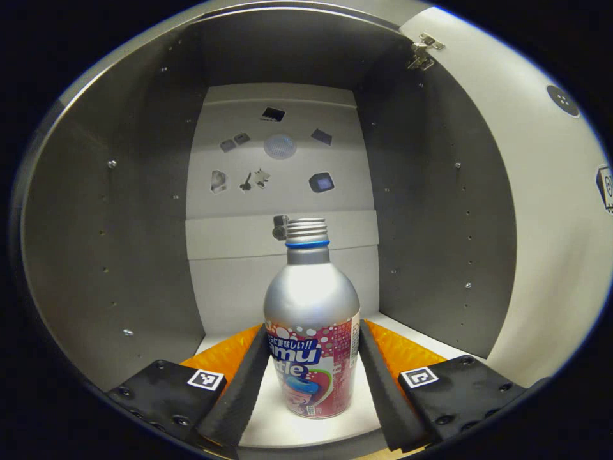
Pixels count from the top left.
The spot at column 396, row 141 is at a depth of 30.2 centimeters.
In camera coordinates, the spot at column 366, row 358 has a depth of 9.7 centimeters.
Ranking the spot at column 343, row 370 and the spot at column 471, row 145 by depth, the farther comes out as the spot at column 471, row 145.
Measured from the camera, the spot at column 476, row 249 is 17.4 centimeters away.
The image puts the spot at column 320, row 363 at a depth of 9.6 centimeters.
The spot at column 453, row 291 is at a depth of 20.4 centimeters.
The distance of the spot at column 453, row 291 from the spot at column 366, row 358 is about 18.6 centimeters.
